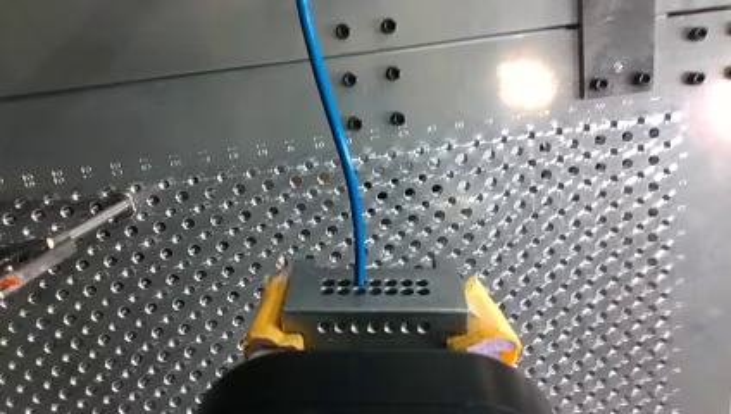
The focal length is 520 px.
Operator: Please verify whether the lens is less than 7 inches from the spot at pixel <245, 190>. True or false?
Robot: false
Operator: Guess how far the spot at pixel <650, 313> is from the lens. (in inches)
Robot: 16.3
Operator: What's the depth to the spot at pixel <137, 382>? (in inches)
Robot: 15.8
Operator: From the camera, how far is the spot at pixel <142, 283>? (in inches)
Robot: 15.1
Operator: Quick one: depth of the spot at pixel <607, 207>? (in inches)
Robot: 15.3
Operator: Estimate the camera's range to the spot at pixel <471, 147>. (in inches)
Robot: 14.6
Operator: Depth reading at the spot at pixel <245, 106>? (in inches)
Robot: 13.9
Operator: How far is the spot at pixel <142, 283> from the spot at pixel <471, 147>? (in inches)
Robot: 10.2
